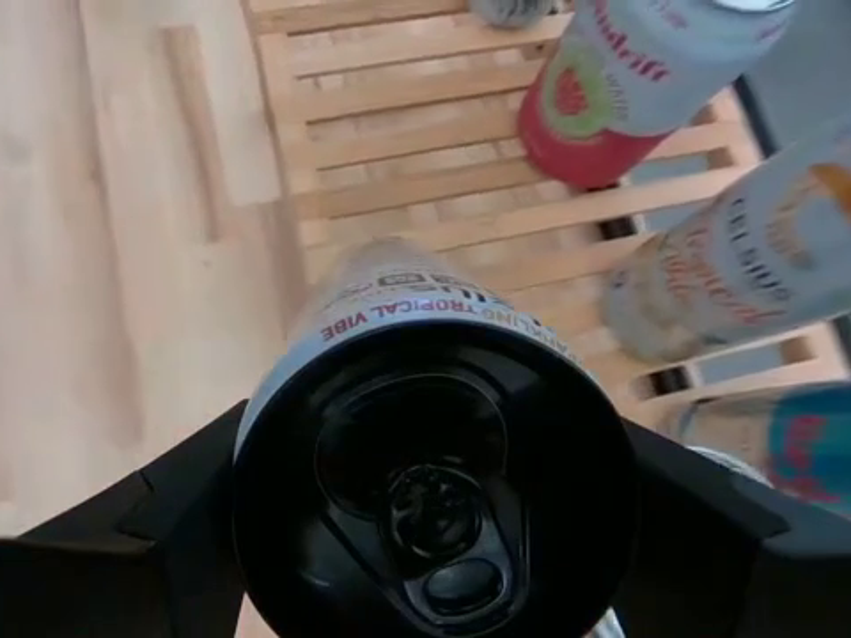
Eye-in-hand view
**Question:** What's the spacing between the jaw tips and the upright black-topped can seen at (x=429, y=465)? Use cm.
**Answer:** Distance is 3.3 cm.

